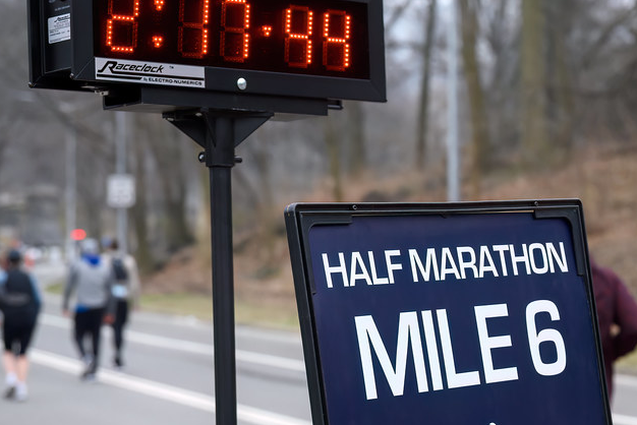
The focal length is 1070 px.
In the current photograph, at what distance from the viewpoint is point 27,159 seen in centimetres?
7397

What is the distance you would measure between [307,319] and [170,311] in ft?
85.5

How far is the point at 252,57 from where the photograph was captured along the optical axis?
3371 millimetres

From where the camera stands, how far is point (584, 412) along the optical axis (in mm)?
3066

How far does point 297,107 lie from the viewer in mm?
3432

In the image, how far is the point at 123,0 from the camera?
3204mm

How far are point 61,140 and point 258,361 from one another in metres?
50.3

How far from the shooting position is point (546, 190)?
84.4ft

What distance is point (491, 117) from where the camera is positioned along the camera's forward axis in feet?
142

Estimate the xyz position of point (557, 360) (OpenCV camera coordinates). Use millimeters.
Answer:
(691, 429, 3060)

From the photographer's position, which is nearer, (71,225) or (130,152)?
(130,152)

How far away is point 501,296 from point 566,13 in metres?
33.4

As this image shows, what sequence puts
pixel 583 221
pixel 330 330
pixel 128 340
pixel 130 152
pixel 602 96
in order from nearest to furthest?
1. pixel 330 330
2. pixel 583 221
3. pixel 128 340
4. pixel 602 96
5. pixel 130 152

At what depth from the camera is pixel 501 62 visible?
46.2 metres

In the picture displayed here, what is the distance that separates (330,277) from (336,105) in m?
0.89

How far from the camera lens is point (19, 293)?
12727mm

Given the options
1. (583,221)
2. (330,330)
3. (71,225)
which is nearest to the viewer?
(330,330)

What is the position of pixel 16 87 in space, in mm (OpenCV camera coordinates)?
(-11962, -4931, 44017)

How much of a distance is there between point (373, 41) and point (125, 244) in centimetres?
3227

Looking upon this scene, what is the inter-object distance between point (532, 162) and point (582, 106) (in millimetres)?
3531

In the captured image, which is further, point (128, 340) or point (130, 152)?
point (130, 152)

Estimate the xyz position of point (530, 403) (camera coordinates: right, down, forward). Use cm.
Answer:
(60, 54, 297)

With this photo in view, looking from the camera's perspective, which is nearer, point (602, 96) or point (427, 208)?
point (427, 208)
